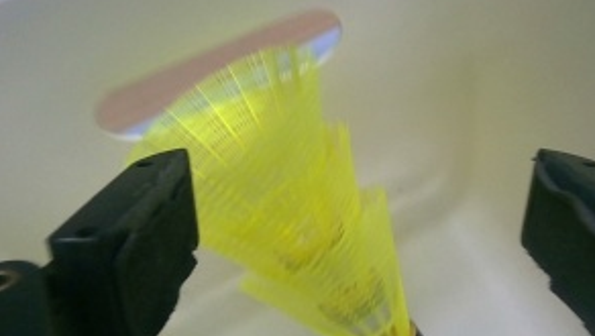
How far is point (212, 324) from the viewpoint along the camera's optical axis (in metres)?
0.203

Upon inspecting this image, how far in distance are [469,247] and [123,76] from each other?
0.164 meters

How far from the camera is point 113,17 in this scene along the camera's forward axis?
0.118m

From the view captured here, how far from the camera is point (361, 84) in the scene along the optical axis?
6.67 inches

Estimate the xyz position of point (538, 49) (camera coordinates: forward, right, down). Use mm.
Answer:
(125, 70, -34)

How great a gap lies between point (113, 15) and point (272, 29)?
44 mm

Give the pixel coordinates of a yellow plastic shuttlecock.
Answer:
(306, 225)

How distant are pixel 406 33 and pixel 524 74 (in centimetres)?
4.2

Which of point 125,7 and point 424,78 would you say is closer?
point 125,7

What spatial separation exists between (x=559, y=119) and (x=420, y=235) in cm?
9.7

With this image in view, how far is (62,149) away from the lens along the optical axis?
141 mm

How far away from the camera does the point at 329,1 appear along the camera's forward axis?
13.7 cm

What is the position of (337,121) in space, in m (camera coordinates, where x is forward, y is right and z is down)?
(0.179, 0.016, -0.019)

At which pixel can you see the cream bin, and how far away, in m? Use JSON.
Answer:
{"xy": [528, 62], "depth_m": 0.132}

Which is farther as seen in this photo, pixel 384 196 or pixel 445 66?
pixel 384 196

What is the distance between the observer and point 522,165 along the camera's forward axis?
0.158 meters

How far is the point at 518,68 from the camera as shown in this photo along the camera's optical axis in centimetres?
13.7

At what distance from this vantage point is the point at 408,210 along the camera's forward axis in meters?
0.218
